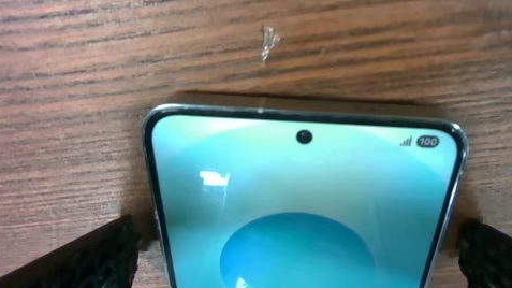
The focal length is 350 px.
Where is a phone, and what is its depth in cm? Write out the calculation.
Position in the image: (303, 185)
Edge pixels: (155, 201), (452, 201)
Size in the image = 452 - 155 = 297 px
Physical size ≈ 7.2 cm
Depth = focal length × physical size / size in the image = 350 × 7.2 / 297 = 8.5 cm
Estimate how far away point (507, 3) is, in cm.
7.0
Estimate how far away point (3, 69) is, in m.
0.08
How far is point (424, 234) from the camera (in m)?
0.09
